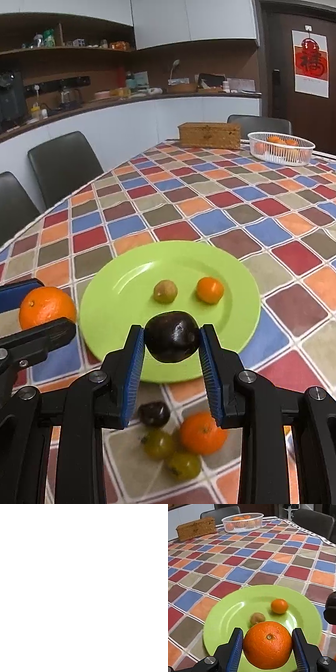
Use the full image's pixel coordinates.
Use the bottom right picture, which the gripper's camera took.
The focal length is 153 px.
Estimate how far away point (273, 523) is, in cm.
96.1
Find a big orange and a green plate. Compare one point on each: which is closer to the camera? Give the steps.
Big orange: at (268, 645), depth ≈ 10.4 cm
Green plate: at (229, 615), depth ≈ 30.7 cm
Depths: 10.4 < 30.7
Closer: big orange
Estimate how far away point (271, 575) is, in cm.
43.8
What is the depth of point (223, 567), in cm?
49.7
